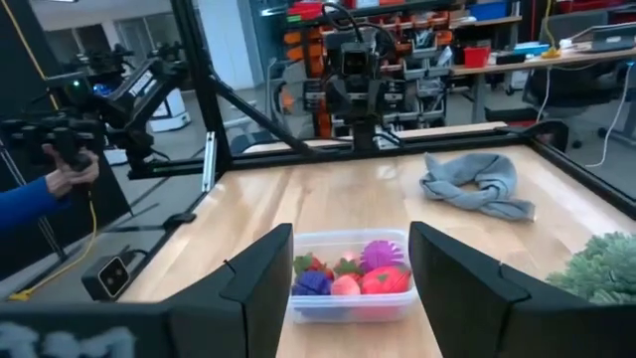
Input: delta depth the spot at (194, 123) vs the spot at (24, 293)? (in cm) Tell me briefly.
Output: Close to 327 cm.
Input: Measure the straight-line distance from the spot at (600, 78) to the spot at (272, 276). (in cm) Tell me briefly.
Output: Estimated: 345 cm.
Input: Estimate how far the spot at (194, 123) lies from the spot at (24, 293) in the physical scene. (in cm) Tell me briefly.
Output: About 363 cm.
